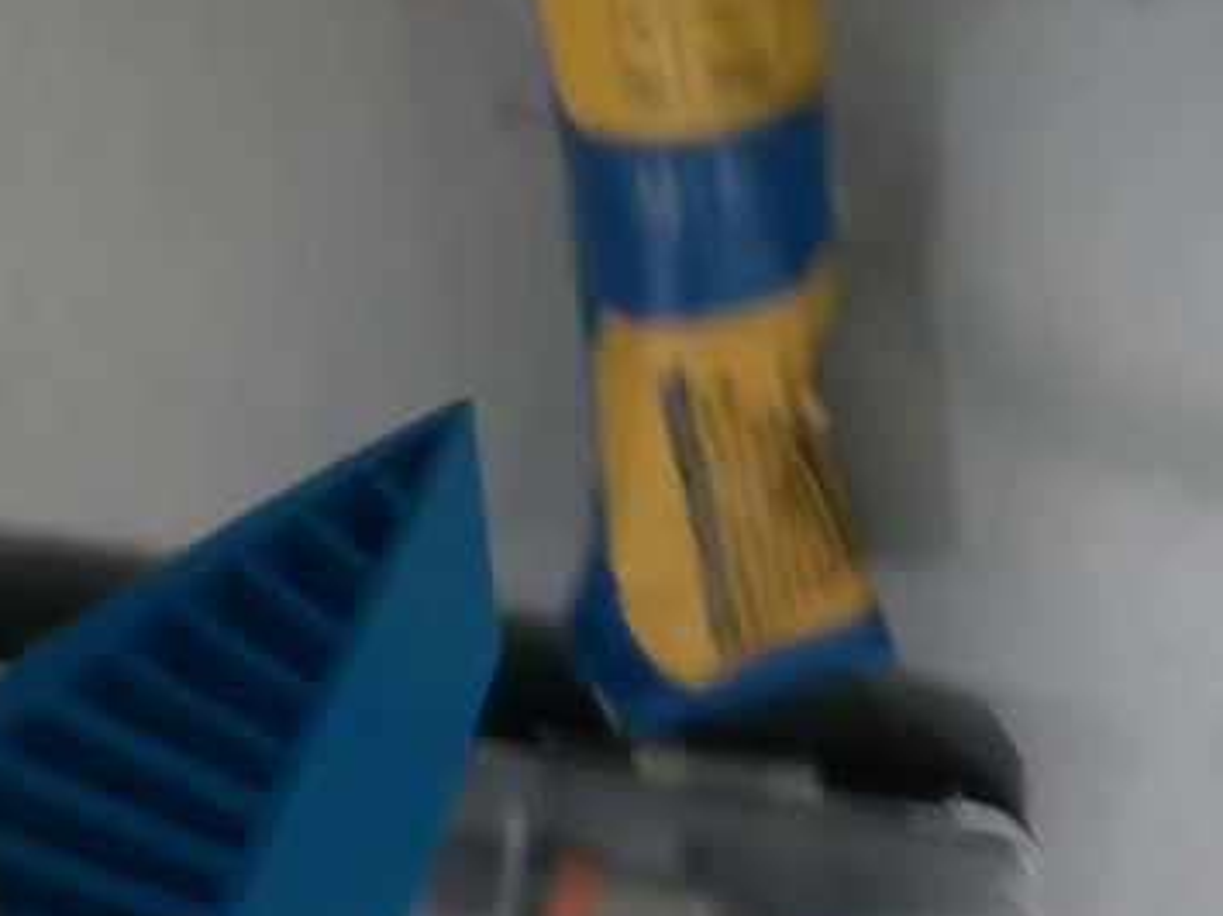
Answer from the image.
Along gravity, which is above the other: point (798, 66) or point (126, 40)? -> point (798, 66)
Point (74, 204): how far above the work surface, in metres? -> 0.000
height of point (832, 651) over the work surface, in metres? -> 0.022
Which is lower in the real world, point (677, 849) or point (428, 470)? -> point (677, 849)
